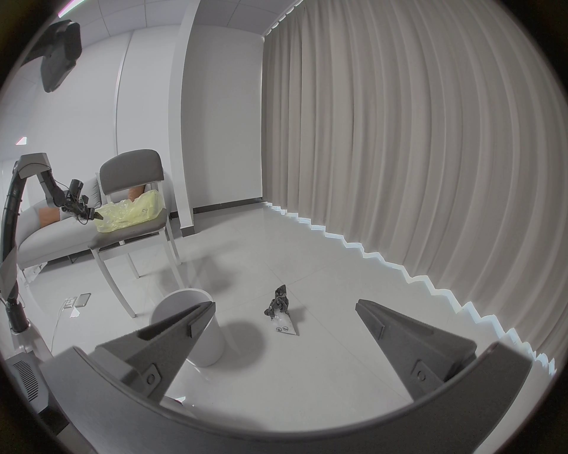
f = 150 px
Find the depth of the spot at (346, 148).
3.6 feet
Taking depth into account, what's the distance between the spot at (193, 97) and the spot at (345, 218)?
7.8 feet
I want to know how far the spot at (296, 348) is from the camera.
1.7 feet
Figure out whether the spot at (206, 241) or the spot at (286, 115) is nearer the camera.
the spot at (206, 241)
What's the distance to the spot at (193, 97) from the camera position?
4.8 feet
